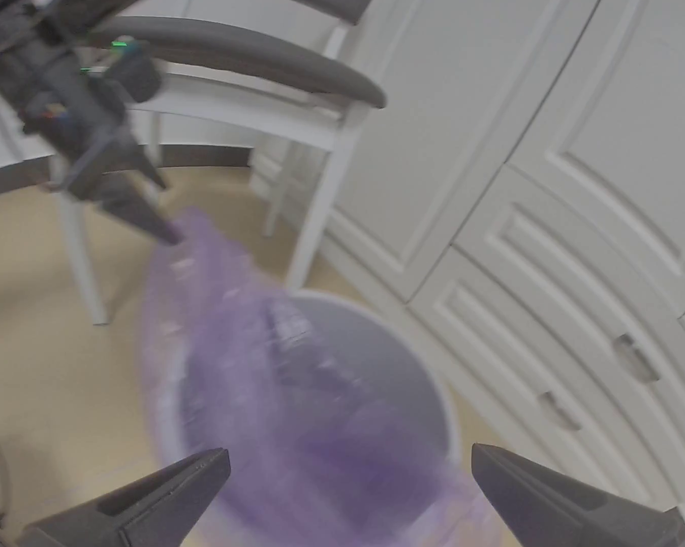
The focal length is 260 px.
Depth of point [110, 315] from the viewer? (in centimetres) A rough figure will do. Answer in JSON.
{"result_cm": 38}

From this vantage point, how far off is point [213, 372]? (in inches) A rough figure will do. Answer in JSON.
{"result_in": 6}

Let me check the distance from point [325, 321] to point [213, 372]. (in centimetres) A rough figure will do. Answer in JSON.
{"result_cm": 13}

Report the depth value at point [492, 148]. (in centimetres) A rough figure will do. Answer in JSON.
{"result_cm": 42}

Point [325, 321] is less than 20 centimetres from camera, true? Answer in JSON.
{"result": false}

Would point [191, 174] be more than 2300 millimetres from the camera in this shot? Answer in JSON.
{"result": false}

